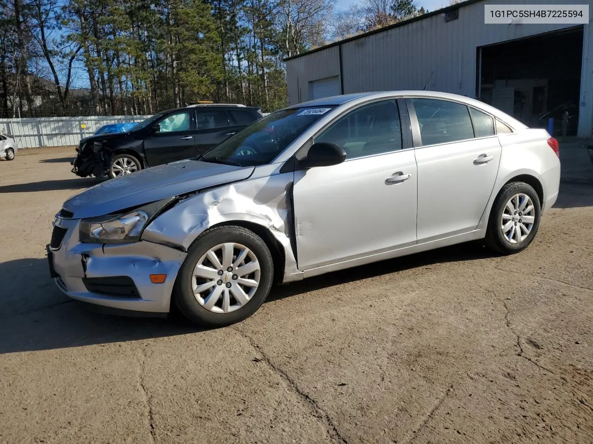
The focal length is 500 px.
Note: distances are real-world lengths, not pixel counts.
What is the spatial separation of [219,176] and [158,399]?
1.70 metres

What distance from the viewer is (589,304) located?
154 inches

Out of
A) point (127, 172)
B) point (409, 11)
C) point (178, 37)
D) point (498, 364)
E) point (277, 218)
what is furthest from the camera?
point (409, 11)

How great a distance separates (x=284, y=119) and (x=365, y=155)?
0.94 meters

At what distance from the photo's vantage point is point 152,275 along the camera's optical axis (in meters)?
3.47

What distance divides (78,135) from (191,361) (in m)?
39.6

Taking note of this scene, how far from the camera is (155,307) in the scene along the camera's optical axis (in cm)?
351

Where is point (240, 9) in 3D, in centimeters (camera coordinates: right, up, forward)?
(-557, 2102, 4900)

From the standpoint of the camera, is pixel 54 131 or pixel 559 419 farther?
pixel 54 131

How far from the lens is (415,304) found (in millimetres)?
4082

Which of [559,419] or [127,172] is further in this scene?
[127,172]

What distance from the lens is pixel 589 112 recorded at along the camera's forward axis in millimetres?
13578

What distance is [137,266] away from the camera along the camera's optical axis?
11.4 feet

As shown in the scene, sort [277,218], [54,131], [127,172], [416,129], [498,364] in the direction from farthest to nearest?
[54,131], [127,172], [416,129], [277,218], [498,364]

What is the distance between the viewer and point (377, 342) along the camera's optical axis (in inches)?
136

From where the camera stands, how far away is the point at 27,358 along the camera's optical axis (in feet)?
11.3

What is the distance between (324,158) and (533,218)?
8.82 ft

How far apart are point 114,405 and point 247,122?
9636 millimetres

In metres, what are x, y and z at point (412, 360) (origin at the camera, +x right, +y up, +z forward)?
(0.75, -0.89, 3.19)

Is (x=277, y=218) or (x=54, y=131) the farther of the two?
(x=54, y=131)

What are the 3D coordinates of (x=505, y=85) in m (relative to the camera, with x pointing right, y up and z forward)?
(10.37, 6.79, 24.55)

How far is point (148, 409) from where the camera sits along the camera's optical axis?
2771mm

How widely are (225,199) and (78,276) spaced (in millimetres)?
1197
